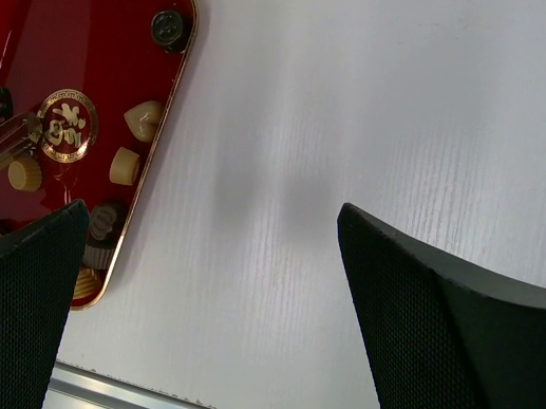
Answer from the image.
(1) If the camera turned toward the red tray near 68,20 and badly overshot, from which edge of the view would the red tray near 68,20 leave, right or left?
A) left
B) right
Solution: B)
(2) Suppose the red tray near 68,20 moved straight down the image without any sideways drift. Would it end up in the left half of the frame?
A) no
B) yes
Solution: B)
